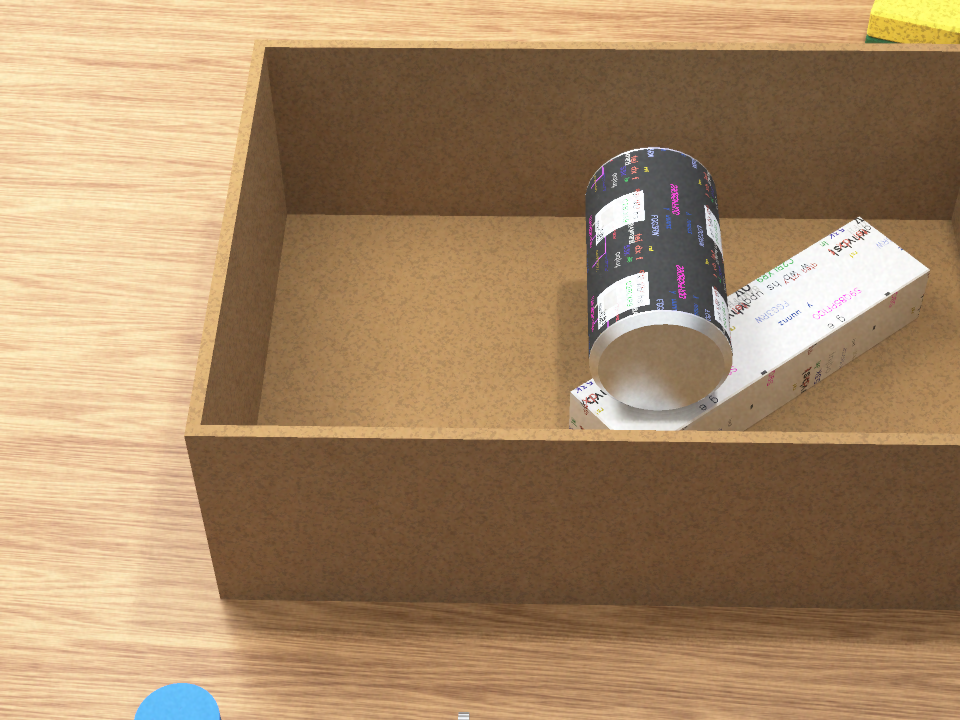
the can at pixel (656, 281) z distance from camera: 0.79 metres
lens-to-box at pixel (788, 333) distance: 0.86 metres
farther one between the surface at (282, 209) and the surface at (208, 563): The surface at (282, 209)
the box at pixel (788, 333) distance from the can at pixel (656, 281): 0.10 metres
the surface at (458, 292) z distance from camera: 0.93 metres
